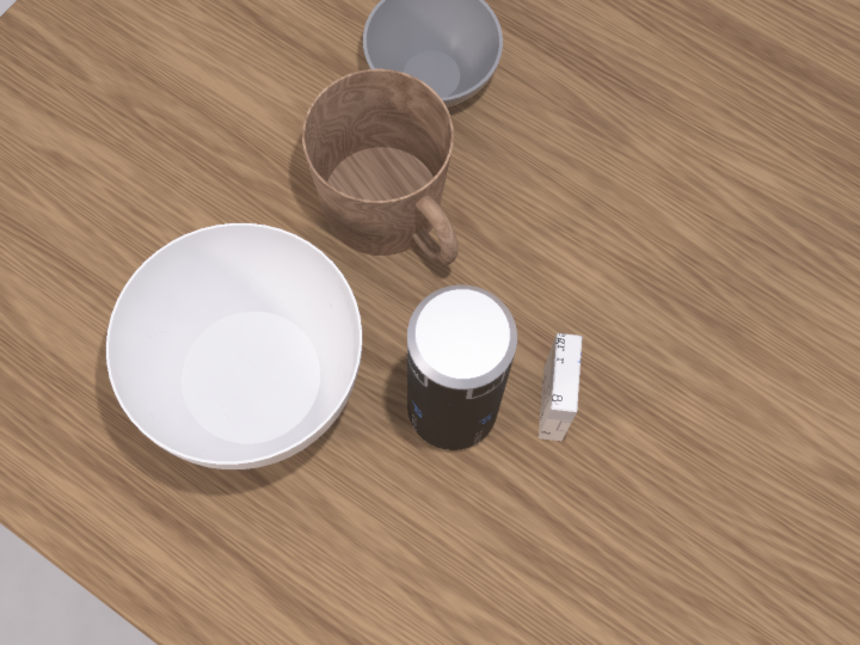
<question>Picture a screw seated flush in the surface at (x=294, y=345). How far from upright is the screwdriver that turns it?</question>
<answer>Roughly 0°</answer>
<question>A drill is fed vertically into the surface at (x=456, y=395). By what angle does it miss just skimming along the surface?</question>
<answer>Roughly 0°</answer>
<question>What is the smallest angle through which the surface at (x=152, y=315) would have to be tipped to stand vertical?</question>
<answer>Roughly 22°</answer>
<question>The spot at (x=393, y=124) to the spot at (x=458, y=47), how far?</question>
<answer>Roughly 0.085 m</answer>
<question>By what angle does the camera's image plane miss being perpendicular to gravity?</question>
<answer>Roughly 20°</answer>
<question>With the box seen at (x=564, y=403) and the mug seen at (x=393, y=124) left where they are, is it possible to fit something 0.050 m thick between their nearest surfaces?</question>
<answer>Yep</answer>
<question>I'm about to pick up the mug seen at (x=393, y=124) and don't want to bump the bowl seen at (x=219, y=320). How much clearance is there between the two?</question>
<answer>Roughly 0.029 m</answer>
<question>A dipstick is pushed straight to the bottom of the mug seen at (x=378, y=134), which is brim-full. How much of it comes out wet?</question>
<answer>Roughly 0.080 m</answer>
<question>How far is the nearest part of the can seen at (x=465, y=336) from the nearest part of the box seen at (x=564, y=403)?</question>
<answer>Roughly 0.025 m</answer>
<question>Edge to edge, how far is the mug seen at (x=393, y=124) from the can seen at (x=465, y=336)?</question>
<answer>Roughly 0.049 m</answer>
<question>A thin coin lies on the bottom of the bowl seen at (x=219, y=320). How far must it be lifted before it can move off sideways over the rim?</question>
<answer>Roughly 0.068 m</answer>
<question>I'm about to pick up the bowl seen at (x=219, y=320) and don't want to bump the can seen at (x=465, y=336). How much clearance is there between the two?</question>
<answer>Roughly 0.026 m</answer>
